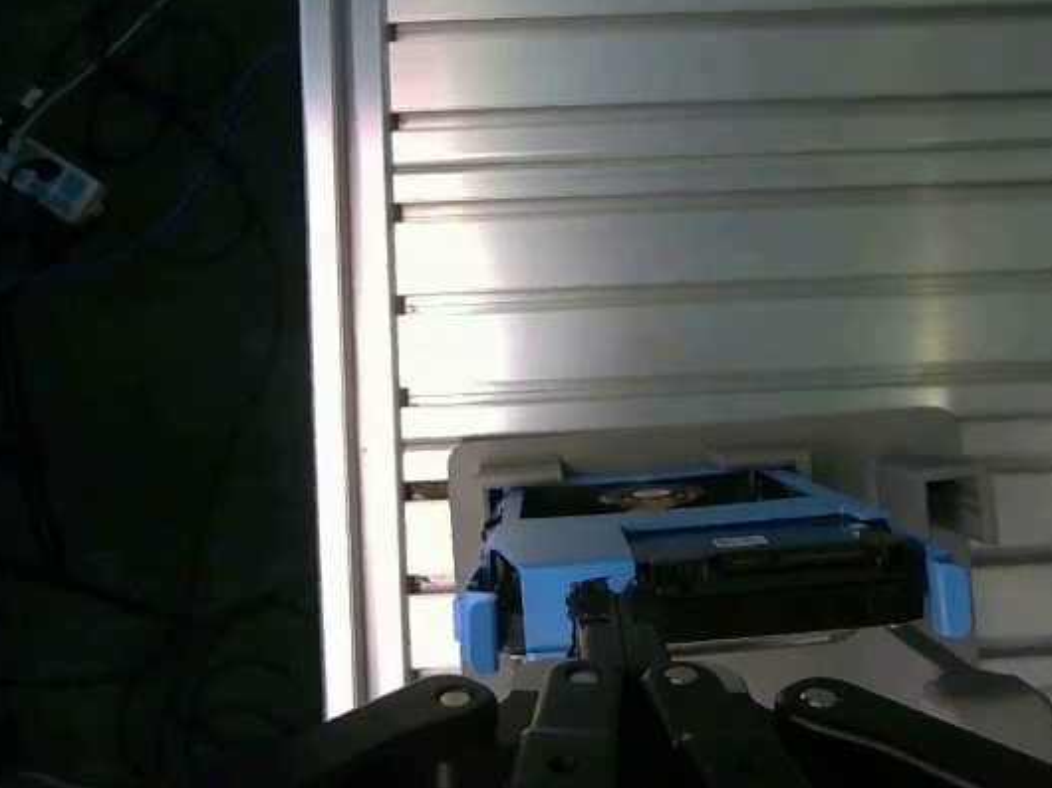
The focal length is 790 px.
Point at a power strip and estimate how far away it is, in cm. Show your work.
Location: (70, 193)
Edges: (14, 187), (40, 145)
Span in the image = sqrt((40 - 14)^2 + (187 - 145)^2) = 49 px
Real span ≈ 7.0 cm
Distance from the camera = focal length * real span / span in the image = 790 * 7.0 / 49 = 112.9 cm
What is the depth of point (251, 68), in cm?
114.7
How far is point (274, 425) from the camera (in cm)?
113.3
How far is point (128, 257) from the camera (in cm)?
113.2
